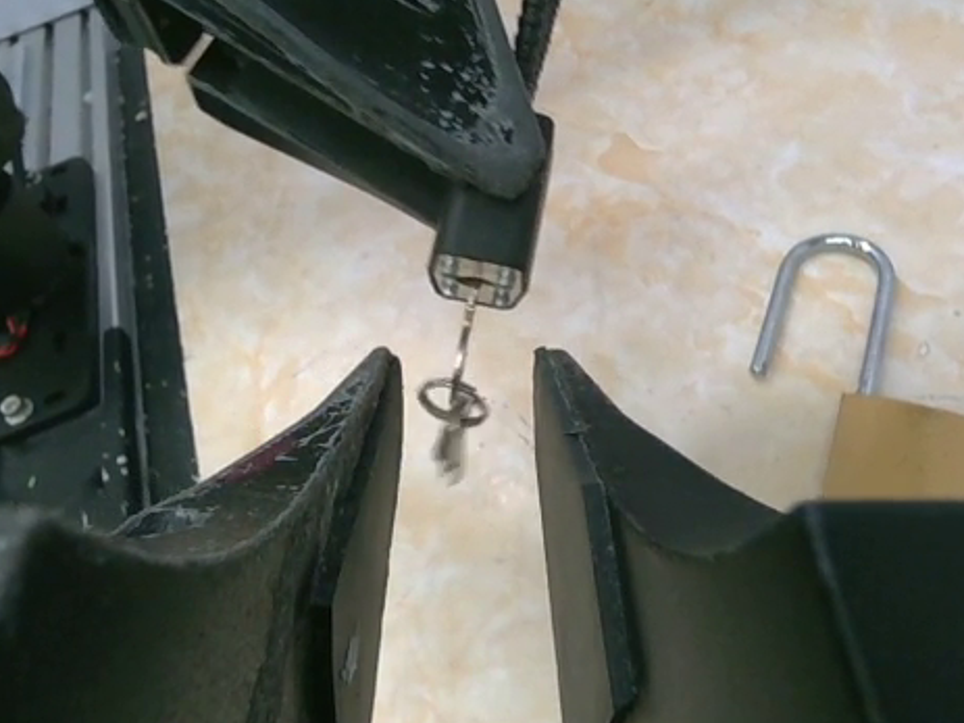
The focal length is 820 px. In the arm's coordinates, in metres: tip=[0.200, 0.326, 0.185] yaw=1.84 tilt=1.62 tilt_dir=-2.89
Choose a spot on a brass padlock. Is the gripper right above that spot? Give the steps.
Brass padlock: at (898, 449)
Spot straight below the gripper: (577, 658)
Error right in the image ≈ 0.117 m
Error up in the image ≈ 0.053 m
Image right, in the arm's axes = (cos(yaw), sin(yaw)) = (cos(1.84), sin(1.84)) = (-0.266, 0.964)
Image up, in the arm's axes = (-sin(yaw), cos(yaw)) = (-0.964, -0.266)
Move = error right × image right + error up × image up = 0.117 × (-0.266, 0.964) + 0.053 × (-0.964, -0.266) = (-0.082, 0.099) m
Target = tip + move = (0.200, 0.326) + (-0.082, 0.099) = (0.118, 0.425) m
Length of the move = √((-0.082)² + 0.099²) = 0.129 m
Lined up (within 0.02 m)? 0.129 ≥ 0.02, so no
